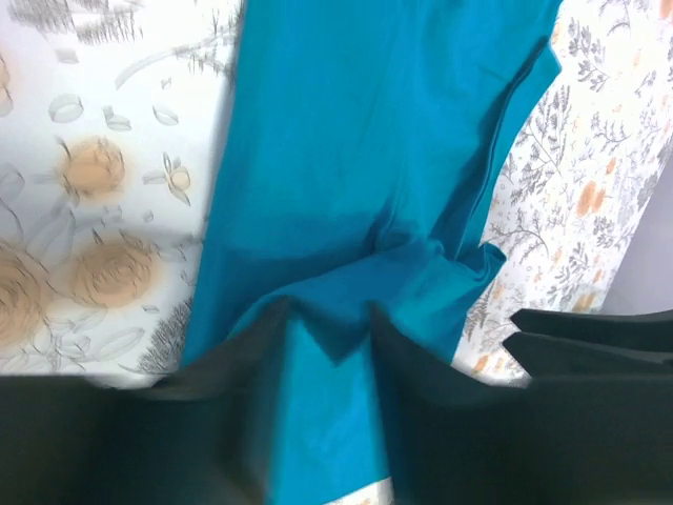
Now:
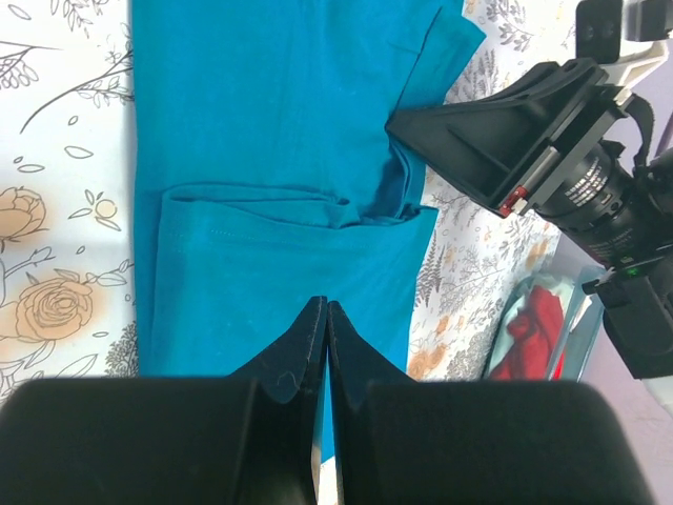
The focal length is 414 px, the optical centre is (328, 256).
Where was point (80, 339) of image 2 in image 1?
[131, 311]
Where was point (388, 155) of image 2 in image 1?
[458, 173]
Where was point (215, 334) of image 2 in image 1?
hidden
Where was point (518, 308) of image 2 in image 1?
hidden
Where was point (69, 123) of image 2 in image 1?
[163, 84]
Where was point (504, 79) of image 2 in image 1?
[576, 117]
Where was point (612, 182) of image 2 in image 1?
out of view
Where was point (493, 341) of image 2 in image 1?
hidden
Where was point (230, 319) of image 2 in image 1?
hidden
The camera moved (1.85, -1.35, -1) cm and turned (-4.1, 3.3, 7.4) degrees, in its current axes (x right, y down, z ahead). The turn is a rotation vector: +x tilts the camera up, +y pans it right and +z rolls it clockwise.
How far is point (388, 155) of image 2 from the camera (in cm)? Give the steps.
Same point in image 1: (458, 173)
Lens distortion: small
Without the rotation = (458, 173) rotated by (4.1, -3.3, -7.4) degrees = (421, 129)
Disparity in x = 421 - 388 = 33 px
Pixels from centre = 421 - 328 = 93 px
Depth = (focal length × move right - pixels from centre × move ahead) / disparity = (414 × 1.85 - 93 × (-1)) / 33 = (765.9 - (-93)) / 33 = 858.9 / 33 = 26.0 cm
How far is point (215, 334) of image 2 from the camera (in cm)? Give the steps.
Same point in image 1: hidden, so can't triangulate
Depth ≈ 21.0 cm
